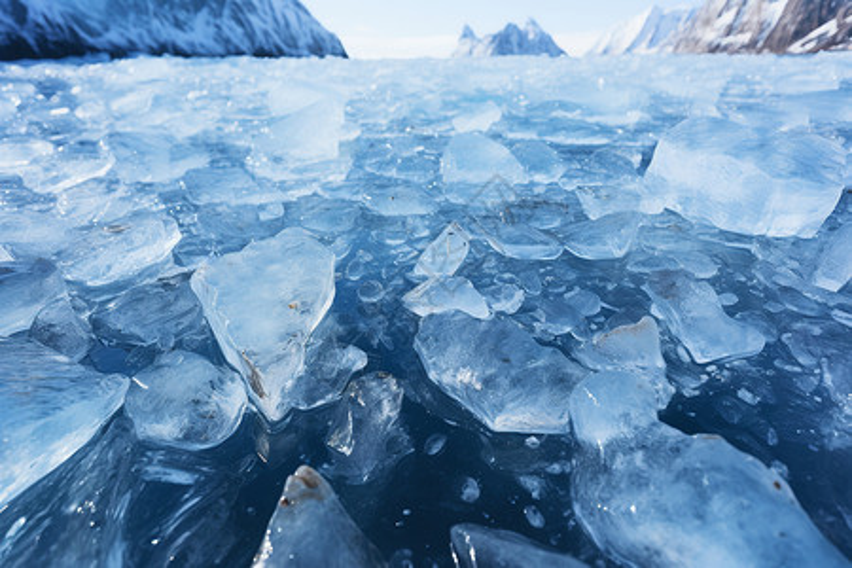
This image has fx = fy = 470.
1. Of the point at [59, 478] and the translucent ice chunk located at [748, 177], which sits deeper in the scene? Tell me briefly.
the translucent ice chunk located at [748, 177]
2. Tell me the distance between the camera and the point at [555, 250]. Tell me briefly.
About 1.63m from the camera.
3. Tell me if the point at [332, 390] is nearer to the camera than 2m. Answer yes or no.
Yes.
4. How far are the point at [555, 250] and the translucent ice chunk located at [748, 177] from each other? Answer in a sentence.
It comes to 0.77m.
5. What's the distance between the point at [59, 478] and the point at [300, 256]? Tell me briefly.
Approximately 0.74m.
6. How far away does the point at [300, 256] sit from the point where this was shot? Tell me briefly.
Roughly 1.39m from the viewpoint.
